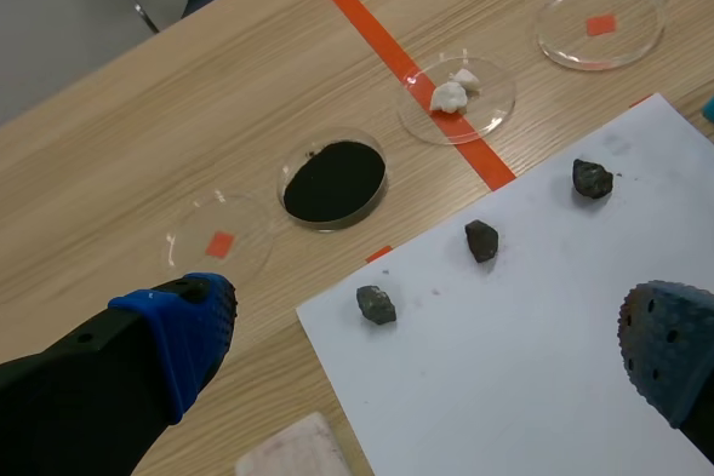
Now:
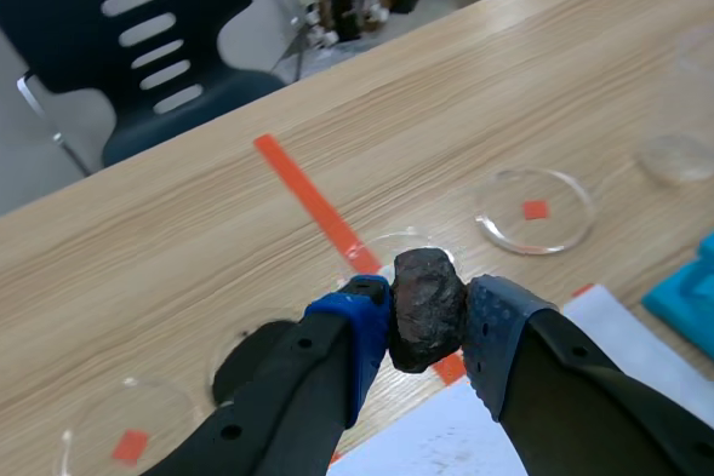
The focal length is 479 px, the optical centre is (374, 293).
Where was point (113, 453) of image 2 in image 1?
[207, 249]
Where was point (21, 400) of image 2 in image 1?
[133, 212]
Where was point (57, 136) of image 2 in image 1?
[138, 7]
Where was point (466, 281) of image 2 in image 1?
[519, 102]
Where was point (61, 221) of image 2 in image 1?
[150, 67]
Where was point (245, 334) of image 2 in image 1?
[311, 154]
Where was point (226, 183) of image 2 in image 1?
[292, 22]
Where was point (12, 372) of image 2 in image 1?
[124, 192]
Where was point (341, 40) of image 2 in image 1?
out of view
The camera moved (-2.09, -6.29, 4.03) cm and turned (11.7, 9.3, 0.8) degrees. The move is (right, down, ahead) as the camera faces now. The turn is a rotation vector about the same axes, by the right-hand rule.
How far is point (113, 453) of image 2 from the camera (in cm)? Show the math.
Match in image 1: (207, 249)
Lens distortion: small
Without the rotation = (207, 249) rotated by (-11.7, -9.3, -0.8) degrees = (113, 351)
Parallax in y = 351 - 453 = -102 px
Pixels from centre = 351 - 293 = 58 px
Depth = (focal length · move down - pixels from centre · move ahead) / parallax = (479 · (-6.29) - 58 · 4.03) / (-102) = (-3012.91 - 233.74) / (-102) = -3246.65 / (-102) = 31.8 cm
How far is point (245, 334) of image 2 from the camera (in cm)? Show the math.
Match in image 1: (311, 154)
Lens distortion: small
Without the rotation = (311, 154) rotated by (-11.7, -9.3, -0.8) degrees = (232, 254)
Parallax in y = 254 - 334 = -80 px
Pixels from centre = 254 - 293 = -39 px
Depth = (focal length · move down - pixels from centre · move ahead) / parallax = (479 · (-6.29) - (-39) · 4.03) / (-80) = (-3012.91 - (-157.17)) / (-80) = -2855.74 / (-80) = 35.7 cm
